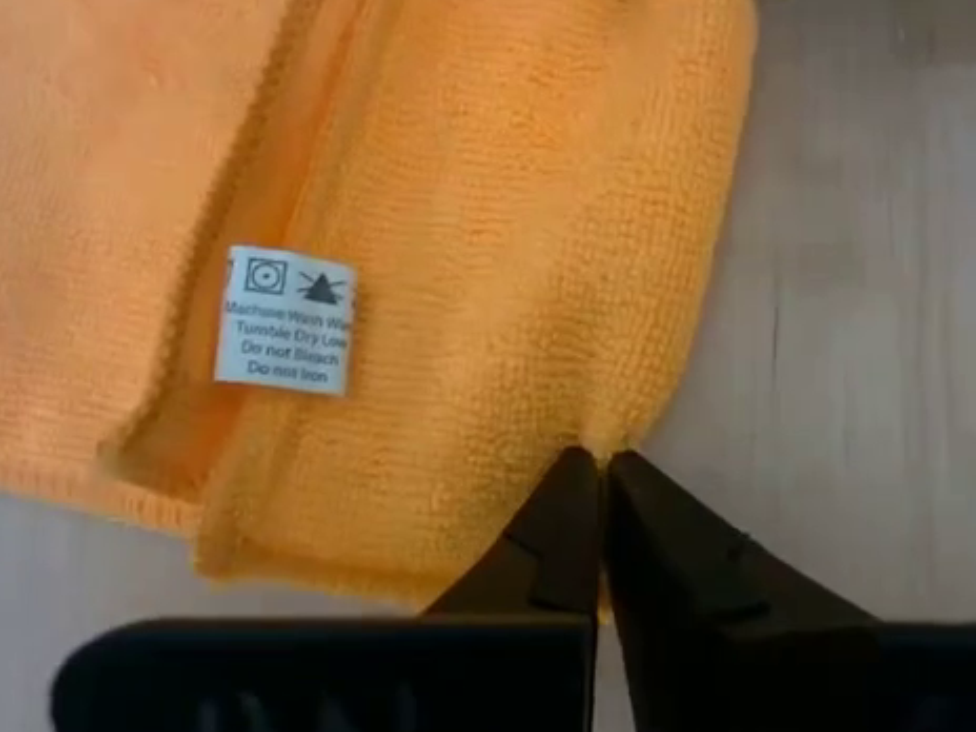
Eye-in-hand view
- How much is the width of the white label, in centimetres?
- 2.1 cm
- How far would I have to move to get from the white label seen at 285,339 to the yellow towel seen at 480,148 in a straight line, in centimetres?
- 4.8 cm
